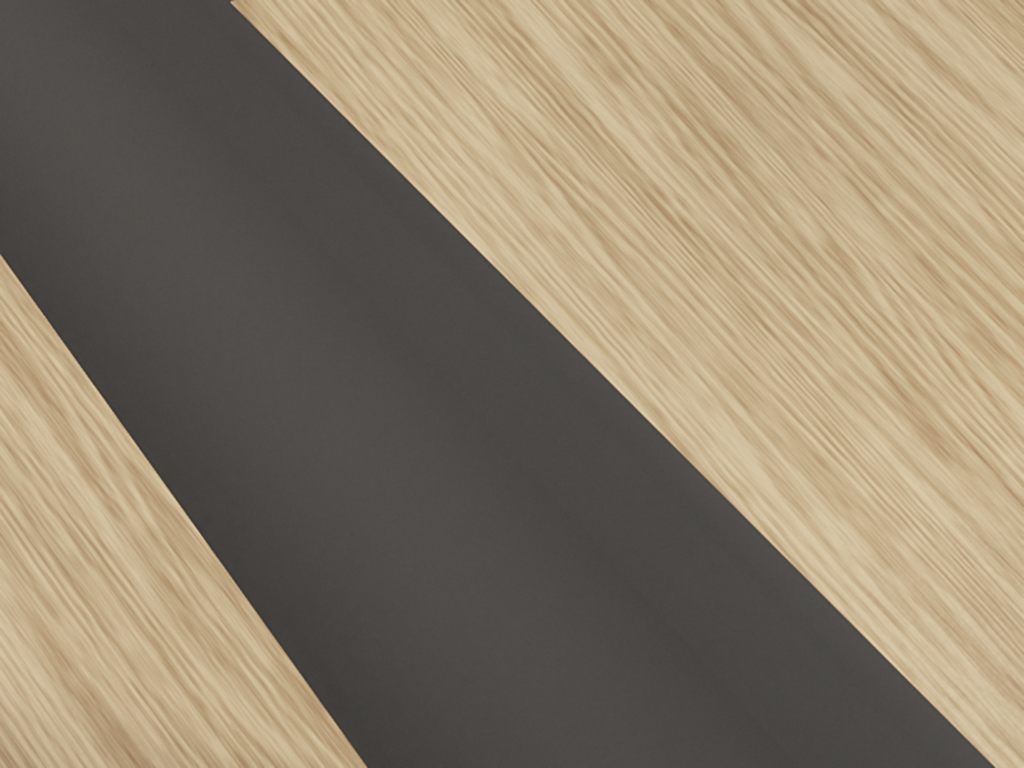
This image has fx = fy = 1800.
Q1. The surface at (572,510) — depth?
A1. 18.7 cm

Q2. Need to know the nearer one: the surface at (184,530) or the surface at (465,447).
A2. The surface at (465,447)

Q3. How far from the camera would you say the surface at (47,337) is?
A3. 56.0 cm

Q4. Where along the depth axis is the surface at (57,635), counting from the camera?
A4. 52.6 cm

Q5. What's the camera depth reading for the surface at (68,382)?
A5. 55.5 cm

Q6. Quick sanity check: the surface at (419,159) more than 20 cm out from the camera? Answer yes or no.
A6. Yes

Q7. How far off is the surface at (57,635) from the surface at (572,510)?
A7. 37.2 cm

